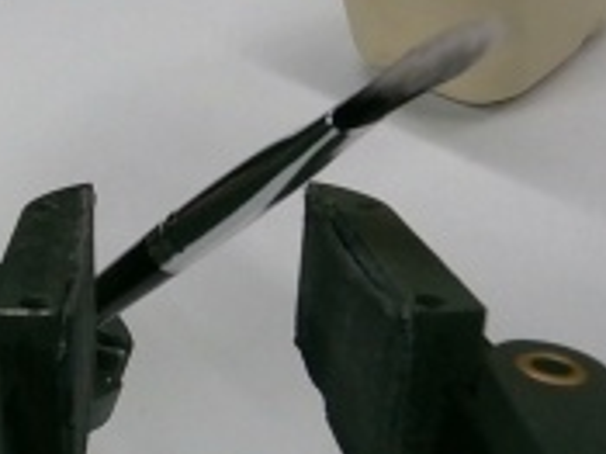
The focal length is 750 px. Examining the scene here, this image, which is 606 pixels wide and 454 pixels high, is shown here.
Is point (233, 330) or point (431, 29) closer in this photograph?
point (233, 330)

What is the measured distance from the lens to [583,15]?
0.295 meters

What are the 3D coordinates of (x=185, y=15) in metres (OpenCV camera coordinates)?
(-0.064, -0.116, 0.404)

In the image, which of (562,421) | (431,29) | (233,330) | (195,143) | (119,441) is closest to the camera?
(562,421)

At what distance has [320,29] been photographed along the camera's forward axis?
0.366m

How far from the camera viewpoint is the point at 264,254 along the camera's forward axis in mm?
277

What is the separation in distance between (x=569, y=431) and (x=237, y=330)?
195 millimetres

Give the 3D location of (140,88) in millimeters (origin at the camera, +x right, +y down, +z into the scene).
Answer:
(-81, -70, 368)

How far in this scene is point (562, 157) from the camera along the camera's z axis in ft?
0.924

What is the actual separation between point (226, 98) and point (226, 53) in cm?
3.7

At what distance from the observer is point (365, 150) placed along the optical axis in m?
0.303

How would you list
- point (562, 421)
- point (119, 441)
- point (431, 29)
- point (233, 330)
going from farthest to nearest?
point (431, 29) > point (233, 330) > point (119, 441) > point (562, 421)

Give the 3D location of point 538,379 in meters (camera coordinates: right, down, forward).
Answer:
(0.021, 0.014, 0.075)

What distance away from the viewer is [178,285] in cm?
27.5

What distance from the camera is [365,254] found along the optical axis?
0.087m

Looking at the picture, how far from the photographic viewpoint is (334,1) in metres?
0.380

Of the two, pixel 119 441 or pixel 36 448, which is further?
pixel 119 441

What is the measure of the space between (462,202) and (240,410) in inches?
4.16

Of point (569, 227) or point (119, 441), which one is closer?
point (119, 441)

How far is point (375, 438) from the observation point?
0.276ft

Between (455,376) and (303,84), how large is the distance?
0.273m

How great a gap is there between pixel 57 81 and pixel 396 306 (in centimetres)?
35.2

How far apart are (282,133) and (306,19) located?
0.274 ft
